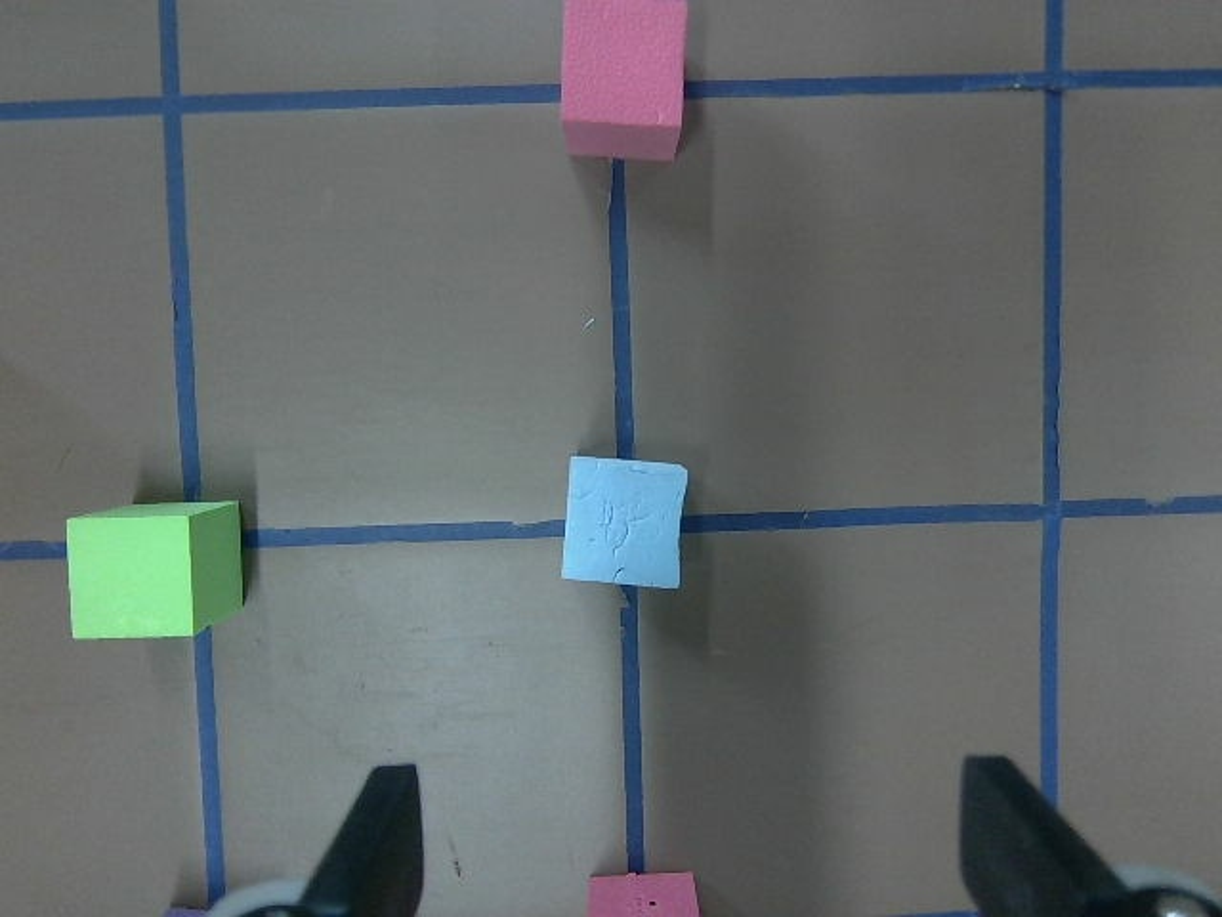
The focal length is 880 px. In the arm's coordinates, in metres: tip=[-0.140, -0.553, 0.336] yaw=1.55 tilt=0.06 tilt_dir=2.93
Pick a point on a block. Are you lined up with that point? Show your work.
Block: pixel (621, 67)
Spot straight below the gripper: (634, 544)
Offset right in the picture ≈ -0.005 m
Offset up in the picture ≈ 0.241 m
Picture right, in the arm's axes = (cos(yaw), sin(yaw)) = (cos(1.55), sin(1.55)) = (0.021, 1.000)
Picture up, in the arm's axes = (-sin(yaw), cos(yaw)) = (-1.000, 0.021)
Move = offset right * picture right + offset up * picture up = -0.005 * (0.021, 1.000) + 0.241 * (-1.000, 0.021) = (-0.241, 0.000) m
New position = tip + move = (-0.140, -0.553) + (-0.241, 0.000) = (-0.381, -0.553) m
Distance to move = sqrt((-0.241)^2 + 0.000^2) = 0.241 m
Lined up (within 0.02 m)? 0.241 >= 0.02, so no
